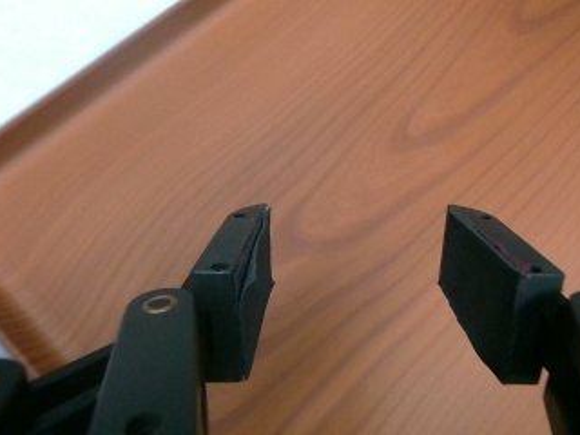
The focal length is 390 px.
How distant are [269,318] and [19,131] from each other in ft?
0.432

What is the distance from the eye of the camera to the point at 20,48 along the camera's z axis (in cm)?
19.4

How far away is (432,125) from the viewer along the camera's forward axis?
18.2 centimetres

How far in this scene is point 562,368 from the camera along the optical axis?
0.214 feet

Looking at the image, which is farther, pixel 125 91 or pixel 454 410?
pixel 125 91

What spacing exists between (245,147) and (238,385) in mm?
99

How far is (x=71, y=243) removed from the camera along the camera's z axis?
16.6cm

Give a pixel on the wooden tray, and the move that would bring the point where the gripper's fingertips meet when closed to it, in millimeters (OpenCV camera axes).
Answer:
[443,109], offset (56, -59, 73)

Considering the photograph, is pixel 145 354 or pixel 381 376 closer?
pixel 145 354

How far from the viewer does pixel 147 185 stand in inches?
6.82

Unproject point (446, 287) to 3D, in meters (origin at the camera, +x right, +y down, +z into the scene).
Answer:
(0.042, 0.019, 0.102)

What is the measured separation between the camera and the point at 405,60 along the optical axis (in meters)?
0.192

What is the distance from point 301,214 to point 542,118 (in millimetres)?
129

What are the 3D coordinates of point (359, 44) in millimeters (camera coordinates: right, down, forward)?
(35, -87, 195)

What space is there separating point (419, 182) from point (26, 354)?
0.168m

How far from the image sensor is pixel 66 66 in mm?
192

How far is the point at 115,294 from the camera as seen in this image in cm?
16.0
